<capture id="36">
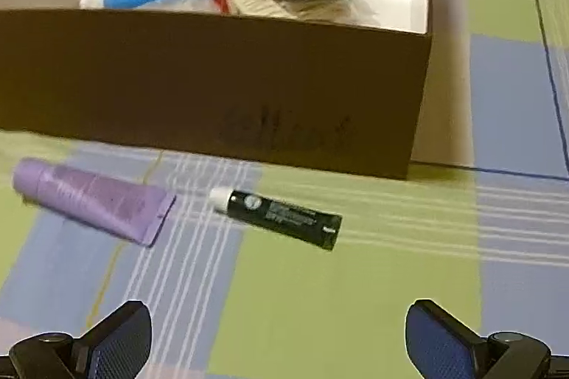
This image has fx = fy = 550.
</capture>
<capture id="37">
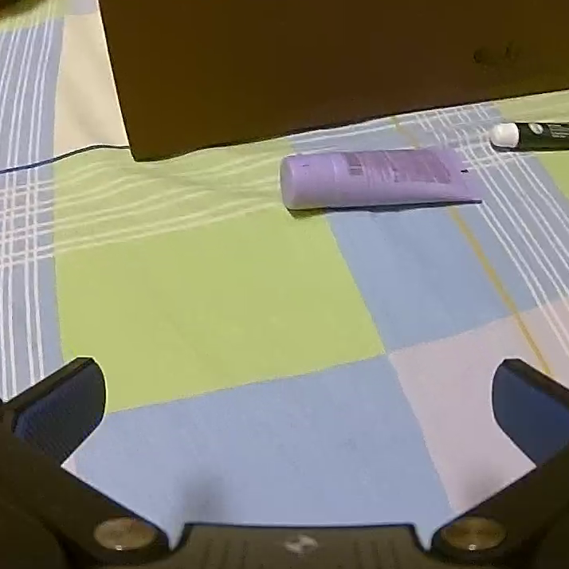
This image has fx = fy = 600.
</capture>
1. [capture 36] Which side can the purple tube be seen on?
Left.
